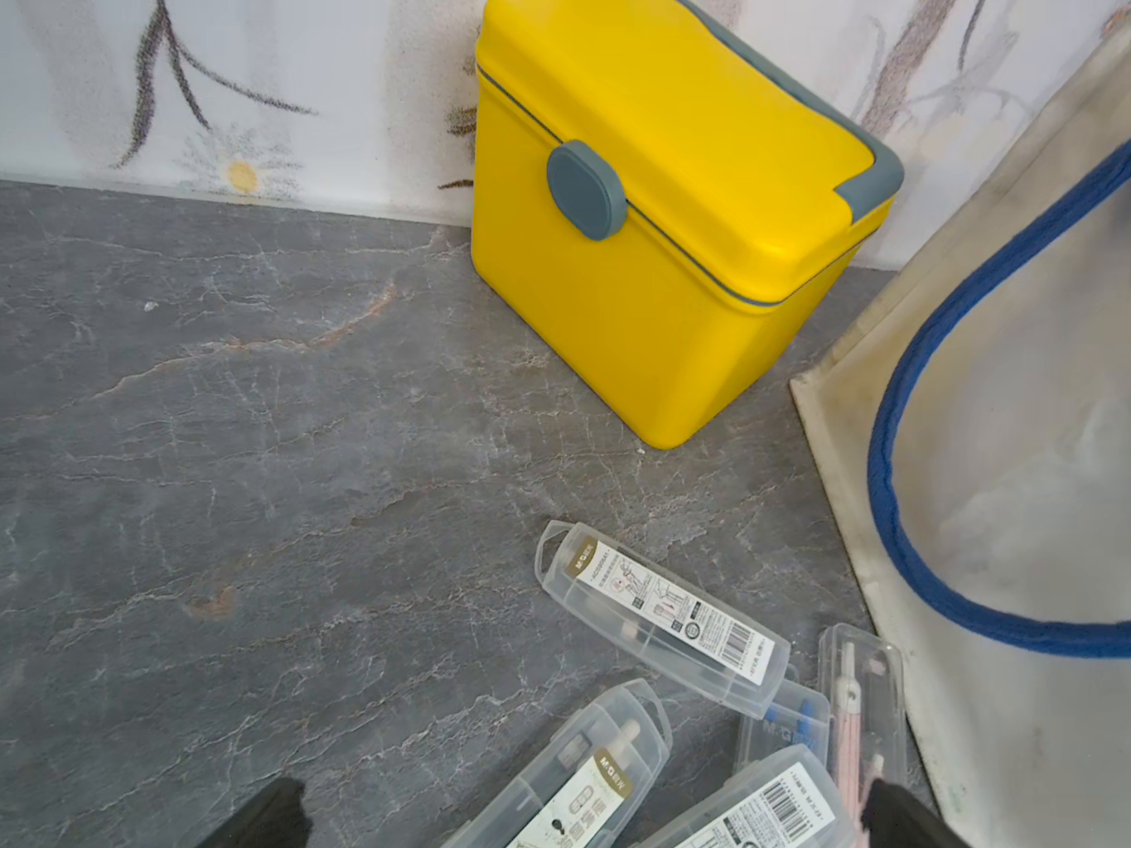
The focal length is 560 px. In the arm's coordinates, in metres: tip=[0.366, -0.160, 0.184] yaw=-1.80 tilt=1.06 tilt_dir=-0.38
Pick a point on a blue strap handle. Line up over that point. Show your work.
Blue strap handle: pixel (883, 469)
Going straight down, the gripper lands at: (484, 841)
Error right in the picture: about 0.176 m
Error up in the picture: about 0.150 m
Picture right, in the arm's axes = (cos(yaw), sin(yaw)) = (cos(-1.80), sin(-1.80)) = (-0.227, -0.974)
Picture up, in the arm's axes = (-sin(yaw), cos(yaw)) = (0.974, -0.227)
Move = error right * picture right + error up * picture up = 0.176 * (-0.227, -0.974) + 0.150 * (0.974, -0.227) = (0.106, -0.205) m
Target = tip + move = (0.366, -0.160) + (0.106, -0.205) = (0.472, -0.365) m
Distance to move = sqrt(0.106^2 + (-0.205)^2) = 0.231 m
Lined up before the move (within 0.02 m)? 0.231 >= 0.02, so no
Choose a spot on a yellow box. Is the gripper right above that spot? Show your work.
Yellow box: pixel (636, 258)
Going straight down, the gripper lands at: (484, 841)
Error right in the picture: about 0.042 m
Error up in the picture: about 0.233 m
Picture right, in the arm's axes = (cos(yaw), sin(yaw)) = (cos(-1.80), sin(-1.80)) = (-0.227, -0.974)
Picture up, in the arm's axes = (-sin(yaw), cos(yaw)) = (0.974, -0.227)
Move = error right * picture right + error up * picture up = 0.042 * (-0.227, -0.974) + 0.233 * (0.974, -0.227) = (0.217, -0.094) m
Target = tip + move = (0.366, -0.160) + (0.217, -0.094) = (0.583, -0.254) m
Distance to move = sqrt(0.217^2 + (-0.094)^2) = 0.236 m
Lined up (within 0.02 m)? 0.236 >= 0.02, so no
